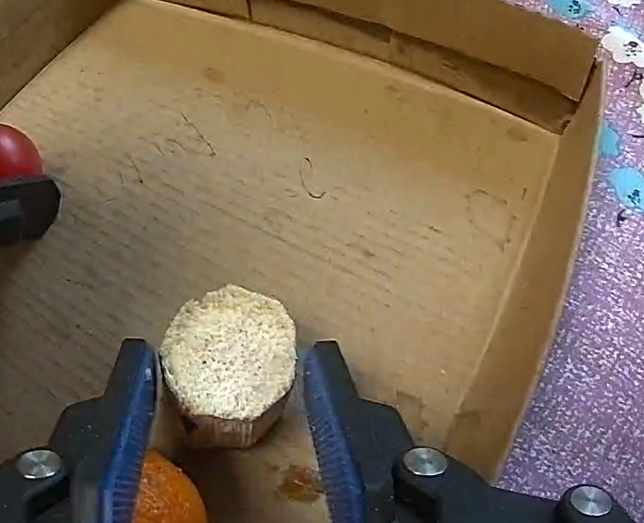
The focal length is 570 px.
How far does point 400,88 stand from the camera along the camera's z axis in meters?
0.188

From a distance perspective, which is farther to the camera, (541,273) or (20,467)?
(541,273)

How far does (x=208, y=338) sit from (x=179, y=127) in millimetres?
88

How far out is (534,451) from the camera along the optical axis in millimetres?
131

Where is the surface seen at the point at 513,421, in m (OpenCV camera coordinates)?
(0.037, 0.030, 0.101)

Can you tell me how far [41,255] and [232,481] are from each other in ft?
0.290

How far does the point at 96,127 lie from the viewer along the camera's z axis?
18.2 cm

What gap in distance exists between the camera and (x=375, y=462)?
8.5 cm

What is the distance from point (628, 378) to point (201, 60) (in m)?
0.178

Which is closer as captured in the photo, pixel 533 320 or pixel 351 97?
pixel 533 320

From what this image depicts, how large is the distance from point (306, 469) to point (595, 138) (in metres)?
0.108

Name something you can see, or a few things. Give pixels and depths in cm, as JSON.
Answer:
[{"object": "beige puffed cake", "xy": [231, 362], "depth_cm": 12.0}]

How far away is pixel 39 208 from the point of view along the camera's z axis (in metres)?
0.151

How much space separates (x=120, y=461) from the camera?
8.0 centimetres

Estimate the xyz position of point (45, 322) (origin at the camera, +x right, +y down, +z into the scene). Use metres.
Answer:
(-0.077, 0.018, 0.146)

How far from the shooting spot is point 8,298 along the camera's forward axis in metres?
0.149

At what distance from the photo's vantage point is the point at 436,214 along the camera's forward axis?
0.537 feet

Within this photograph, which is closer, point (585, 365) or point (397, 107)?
point (585, 365)
